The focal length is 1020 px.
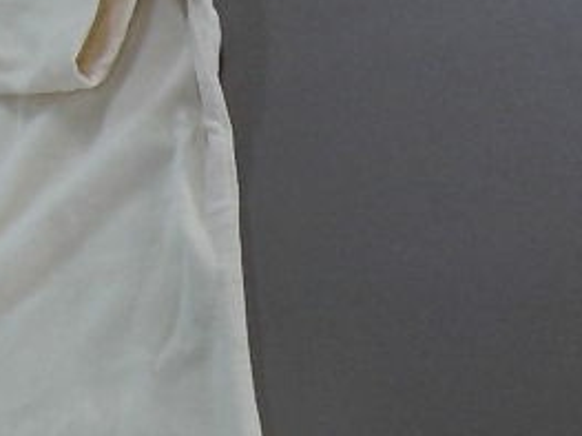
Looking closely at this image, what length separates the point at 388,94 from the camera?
0.342 metres

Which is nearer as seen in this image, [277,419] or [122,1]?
[277,419]

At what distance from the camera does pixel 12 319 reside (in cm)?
34.8

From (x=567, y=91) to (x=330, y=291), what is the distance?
99mm

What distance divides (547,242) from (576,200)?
0.054 ft

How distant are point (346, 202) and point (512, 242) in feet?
0.182

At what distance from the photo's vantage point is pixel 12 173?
0.370m

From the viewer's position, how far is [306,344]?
318mm

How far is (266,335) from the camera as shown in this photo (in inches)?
12.71

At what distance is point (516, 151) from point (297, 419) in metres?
0.109

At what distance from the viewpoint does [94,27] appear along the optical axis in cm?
37.6

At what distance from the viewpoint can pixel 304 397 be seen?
1.023 ft

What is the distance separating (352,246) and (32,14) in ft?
0.493

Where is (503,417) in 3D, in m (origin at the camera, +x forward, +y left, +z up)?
(0.293, -0.062, -0.058)

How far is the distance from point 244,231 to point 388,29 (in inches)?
3.31

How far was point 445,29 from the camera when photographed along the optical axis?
13.57 inches

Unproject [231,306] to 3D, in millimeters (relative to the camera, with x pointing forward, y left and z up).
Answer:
(330, 19, -28)

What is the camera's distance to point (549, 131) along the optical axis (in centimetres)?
32.1

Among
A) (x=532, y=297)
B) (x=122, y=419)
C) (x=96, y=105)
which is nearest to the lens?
(x=532, y=297)

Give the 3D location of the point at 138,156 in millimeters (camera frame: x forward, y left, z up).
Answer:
(360, 51, 20)

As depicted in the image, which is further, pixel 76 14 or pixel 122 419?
pixel 76 14

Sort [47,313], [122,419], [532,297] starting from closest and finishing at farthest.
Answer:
[532,297] → [122,419] → [47,313]

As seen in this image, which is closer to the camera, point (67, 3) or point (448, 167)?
point (448, 167)
